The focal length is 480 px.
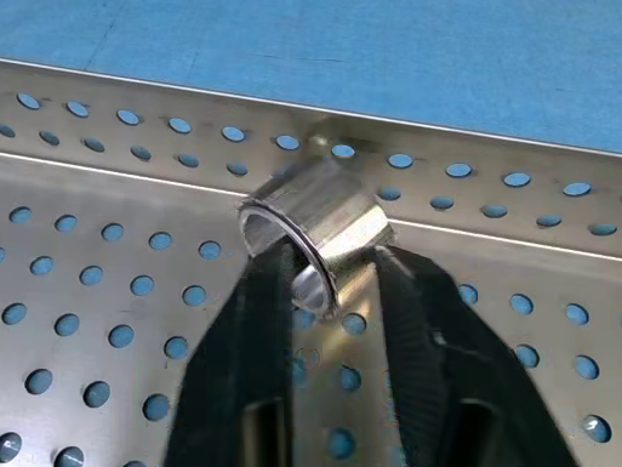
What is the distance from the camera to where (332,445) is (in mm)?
104

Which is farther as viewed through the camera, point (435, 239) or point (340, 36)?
point (340, 36)

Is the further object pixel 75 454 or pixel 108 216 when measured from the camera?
pixel 108 216

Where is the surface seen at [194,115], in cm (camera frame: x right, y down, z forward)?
(-2.8, -2.9, 11.5)

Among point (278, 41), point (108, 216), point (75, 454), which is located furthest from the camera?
point (278, 41)

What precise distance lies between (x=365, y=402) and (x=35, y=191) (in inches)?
4.19

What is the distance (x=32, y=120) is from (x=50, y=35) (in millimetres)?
55

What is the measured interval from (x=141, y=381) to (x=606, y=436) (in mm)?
103

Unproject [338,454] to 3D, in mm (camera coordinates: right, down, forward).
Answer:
(6, 47, 104)

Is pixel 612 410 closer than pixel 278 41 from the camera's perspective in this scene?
Yes

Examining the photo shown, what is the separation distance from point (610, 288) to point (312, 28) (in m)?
0.123

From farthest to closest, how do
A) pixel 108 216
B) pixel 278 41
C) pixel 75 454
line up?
1. pixel 278 41
2. pixel 108 216
3. pixel 75 454

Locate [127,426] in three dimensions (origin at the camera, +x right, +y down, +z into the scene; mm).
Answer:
(-40, 42, 103)

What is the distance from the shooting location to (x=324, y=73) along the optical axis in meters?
0.159

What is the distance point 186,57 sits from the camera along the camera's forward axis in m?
0.159

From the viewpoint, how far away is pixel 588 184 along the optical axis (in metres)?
0.116

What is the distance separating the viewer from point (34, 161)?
0.138 metres

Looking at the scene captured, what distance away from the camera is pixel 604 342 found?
11.9cm

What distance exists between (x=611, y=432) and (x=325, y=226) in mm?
76

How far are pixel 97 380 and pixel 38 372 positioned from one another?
0.050 feet

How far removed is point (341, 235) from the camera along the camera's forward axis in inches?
4.04

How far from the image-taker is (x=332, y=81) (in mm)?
157

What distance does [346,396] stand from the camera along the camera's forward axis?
0.110 m
